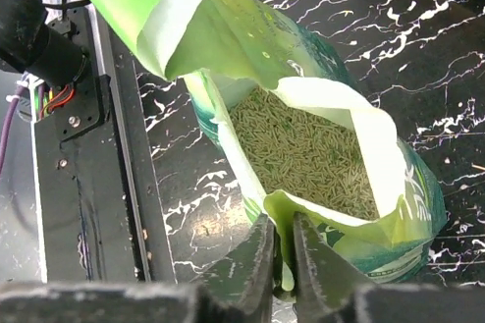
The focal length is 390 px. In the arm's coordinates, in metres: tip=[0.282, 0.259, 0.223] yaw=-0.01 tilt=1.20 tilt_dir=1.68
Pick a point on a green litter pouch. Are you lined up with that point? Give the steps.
Green litter pouch: at (166, 32)
Going straight down, the gripper lands at: (285, 224)
Error right in the picture ≈ -0.008 m
Error up in the picture ≈ 0.037 m
Picture right, in the arm's axes = (cos(yaw), sin(yaw)) = (cos(-0.01), sin(-0.01)) = (1.000, -0.010)
Picture up, in the arm's axes = (-sin(yaw), cos(yaw)) = (0.010, 1.000)
Move = error right * picture right + error up * picture up = -0.008 * (1.000, -0.010) + 0.037 * (0.010, 1.000) = (-0.008, 0.037) m
Goal = tip + move = (0.282, 0.259) + (-0.008, 0.037) = (0.274, 0.296) m
Length of the move = sqrt((-0.008)^2 + 0.037^2) = 0.038 m
Lined up (within 0.02 m)? 0.038 >= 0.02, so no
